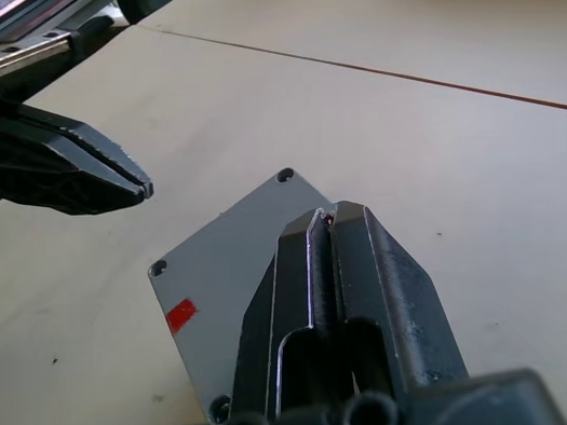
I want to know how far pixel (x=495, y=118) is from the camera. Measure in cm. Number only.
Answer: 23.5
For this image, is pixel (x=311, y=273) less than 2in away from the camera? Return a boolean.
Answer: False
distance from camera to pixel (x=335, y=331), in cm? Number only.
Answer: 6.5
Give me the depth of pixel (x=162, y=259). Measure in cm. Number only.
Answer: 16.2
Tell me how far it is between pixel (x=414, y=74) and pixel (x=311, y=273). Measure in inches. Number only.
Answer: 10.1
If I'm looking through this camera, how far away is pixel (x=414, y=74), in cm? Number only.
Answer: 28.8
